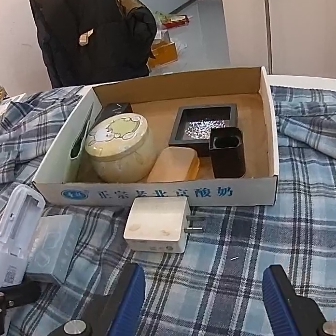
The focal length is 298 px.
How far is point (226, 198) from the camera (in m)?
0.253
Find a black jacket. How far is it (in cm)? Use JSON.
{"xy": [91, 27], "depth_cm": 124.2}
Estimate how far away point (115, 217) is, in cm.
26.6
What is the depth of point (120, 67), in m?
1.407
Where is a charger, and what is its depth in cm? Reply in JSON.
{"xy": [159, 225], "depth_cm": 23.7}
